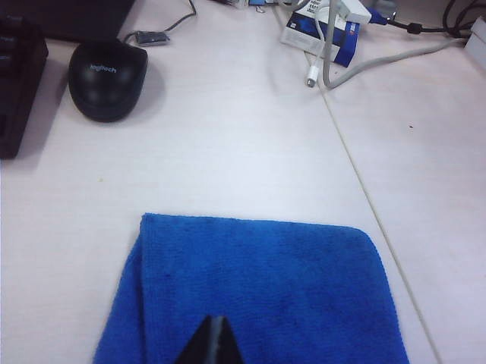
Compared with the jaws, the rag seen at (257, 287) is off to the right.
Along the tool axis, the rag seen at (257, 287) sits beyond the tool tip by 9 cm.
